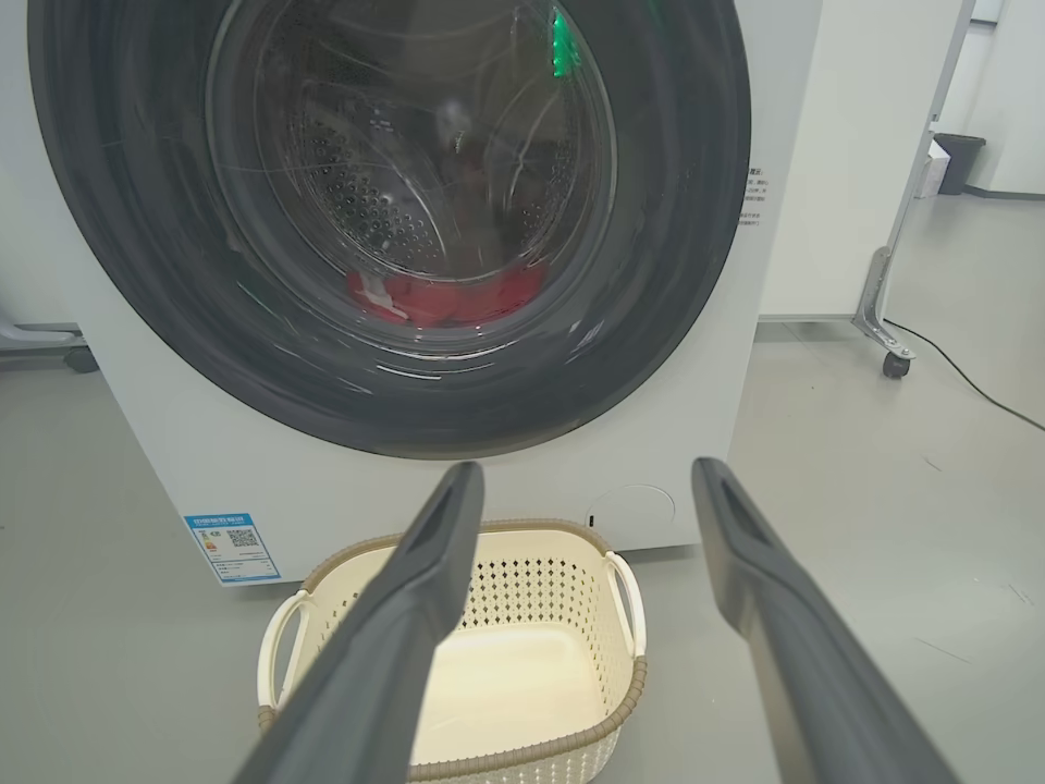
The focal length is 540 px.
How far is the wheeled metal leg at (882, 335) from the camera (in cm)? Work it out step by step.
Physical size ~ 22.6 cm
Edge pixels: (868, 274), (893, 378)
Apparent size = sqrt((893 - 868)**2 + (378 - 274)**2) = 107 px
Distance from the camera = focal length * physical size / apparent size = 540 * 22.6 / 107 = 114.1 cm
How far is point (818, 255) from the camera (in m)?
1.085
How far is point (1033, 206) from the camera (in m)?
2.525
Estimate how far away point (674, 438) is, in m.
0.546
